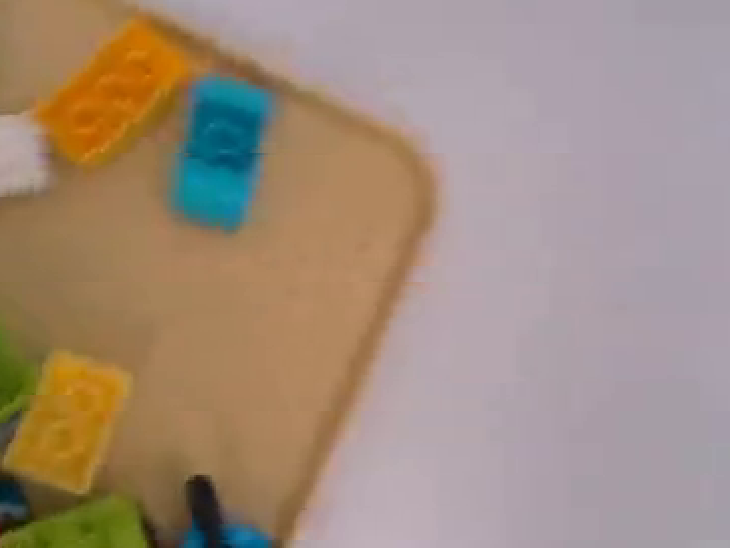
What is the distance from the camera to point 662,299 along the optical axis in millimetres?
381

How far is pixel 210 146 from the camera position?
328mm

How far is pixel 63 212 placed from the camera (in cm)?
32.8

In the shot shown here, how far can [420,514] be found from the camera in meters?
0.331

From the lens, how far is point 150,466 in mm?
309

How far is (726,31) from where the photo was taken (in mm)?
428

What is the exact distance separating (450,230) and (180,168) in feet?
0.409

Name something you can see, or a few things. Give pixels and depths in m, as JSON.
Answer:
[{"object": "yellow block", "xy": [69, 422], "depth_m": 0.287}, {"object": "orange block", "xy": [113, 91], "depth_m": 0.326}]

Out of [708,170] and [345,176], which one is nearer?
[345,176]

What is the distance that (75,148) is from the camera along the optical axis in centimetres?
31.8

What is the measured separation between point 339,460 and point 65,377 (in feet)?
0.386

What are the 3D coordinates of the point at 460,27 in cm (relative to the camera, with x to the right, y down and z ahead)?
(4.5, -11.7, 39.5)

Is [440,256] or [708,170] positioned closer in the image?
[440,256]

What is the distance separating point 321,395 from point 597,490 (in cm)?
13.0

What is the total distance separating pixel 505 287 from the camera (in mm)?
365

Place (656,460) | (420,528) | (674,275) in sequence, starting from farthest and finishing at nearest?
(674,275) > (656,460) > (420,528)

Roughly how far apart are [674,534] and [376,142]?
0.221 metres

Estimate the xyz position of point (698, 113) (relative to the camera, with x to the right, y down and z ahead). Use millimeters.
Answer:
(163, -78, 411)
